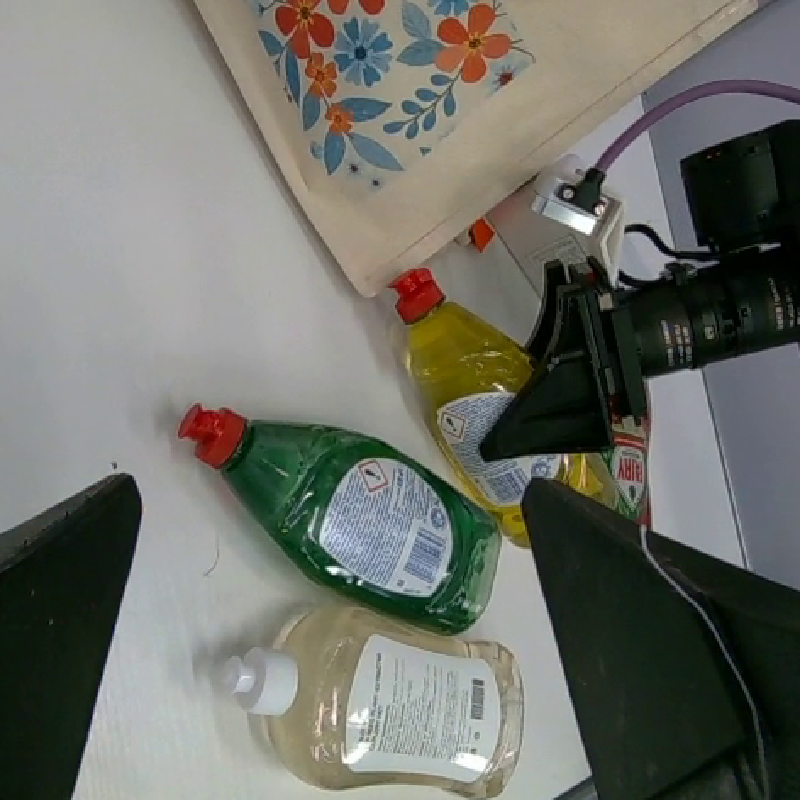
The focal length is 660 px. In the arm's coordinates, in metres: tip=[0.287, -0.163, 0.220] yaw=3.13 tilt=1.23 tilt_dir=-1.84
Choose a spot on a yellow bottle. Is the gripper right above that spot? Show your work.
Yellow bottle: pixel (468, 372)
Where the gripper would land: (82, 550)
Offset right in the image ≈ 0.206 m
Offset up in the image ≈ 0.119 m
Image right, in the arm's axes = (cos(yaw), sin(yaw)) = (cos(3.13), sin(3.13)) = (-1.000, 0.012)
Image up, in the arm's axes = (-sin(yaw), cos(yaw)) = (-0.012, -1.000)
Move = offset right × image right + offset up × image up = 0.206 × (-1.000, 0.012) + 0.119 × (-0.012, -1.000) = (-0.207, -0.117) m
Target = tip + move = (0.287, -0.163) + (-0.207, -0.117) = (0.080, -0.280) m
Distance to move = √((-0.207)² + (-0.117)²) = 0.238 m
Lined up (within 0.02 m)? 0.238 ≥ 0.02, so no
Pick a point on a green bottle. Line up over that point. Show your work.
Green bottle: pixel (363, 517)
Where the gripper would land: (82, 550)
Offset right in the image ≈ 0.134 m
Offset up in the image ≈ 0.024 m
Image right, in the arm's axes = (cos(yaw), sin(yaw)) = (cos(3.13), sin(3.13)) = (-1.000, 0.012)
Image up, in the arm's axes = (-sin(yaw), cos(yaw)) = (-0.012, -1.000)
Move = offset right × image right + offset up × image up = 0.134 × (-1.000, 0.012) + 0.024 × (-0.012, -1.000) = (-0.134, -0.022) m
Target = tip + move = (0.287, -0.163) + (-0.134, -0.022) = (0.153, -0.185) m
Distance to move = √((-0.134)² + (-0.022)²) = 0.136 m
Lined up before moving (within 0.02 m)? 0.136 ≥ 0.02, so no
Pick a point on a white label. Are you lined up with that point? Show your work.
White label: pixel (422, 711)
Where the gripper would land: (82, 550)
Offset right in the image ≈ 0.174 m
Offset up in the image ≈ -0.077 m
Image right, in the arm's axes = (cos(yaw), sin(yaw)) = (cos(3.13), sin(3.13)) = (-1.000, 0.012)
Image up, in the arm's axes = (-sin(yaw), cos(yaw)) = (-0.012, -1.000)
Move = offset right × image right + offset up × image up = 0.174 × (-1.000, 0.012) + (-0.077) × (-0.012, -1.000) = (-0.173, 0.079) m
Target = tip + move = (0.287, -0.163) + (-0.173, 0.079) = (0.114, -0.084) m
Distance to move = √((-0.173)² + 0.079²) = 0.190 m
Lined up (within 0.02 m)? 0.190 ≥ 0.02, so no
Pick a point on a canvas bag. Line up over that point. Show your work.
Canvas bag: pixel (404, 114)
Where the gripper would land: (82, 550)
Offset right in the image ≈ 0.124 m
Offset up in the image ≈ 0.249 m
Image right, in the arm's axes = (cos(yaw), sin(yaw)) = (cos(3.13), sin(3.13)) = (-1.000, 0.012)
Image up, in the arm's axes = (-sin(yaw), cos(yaw)) = (-0.012, -1.000)
Move = offset right × image right + offset up × image up = 0.124 × (-1.000, 0.012) + 0.249 × (-0.012, -1.000) = (-0.127, -0.248) m
Target = tip + move = (0.287, -0.163) + (-0.127, -0.248) = (0.160, -0.411) m
Distance to move = √((-0.127)² + (-0.248)²) = 0.279 m
Lined up before moving (within 0.02 m)? 0.279 ≥ 0.02, so no
